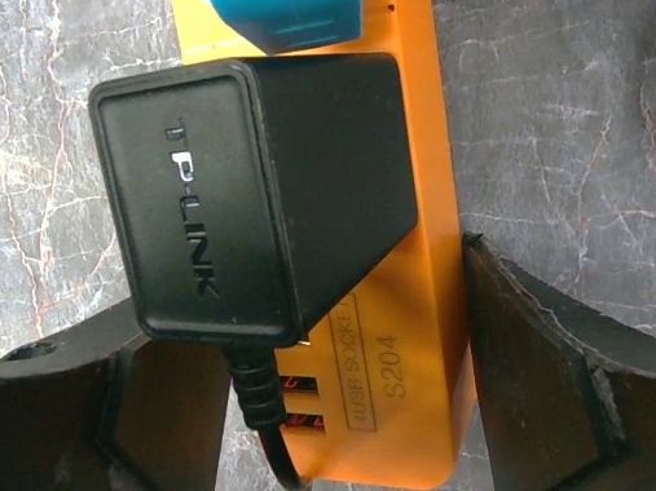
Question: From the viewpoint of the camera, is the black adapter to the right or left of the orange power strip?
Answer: Left.

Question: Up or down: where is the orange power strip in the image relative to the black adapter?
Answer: Down.

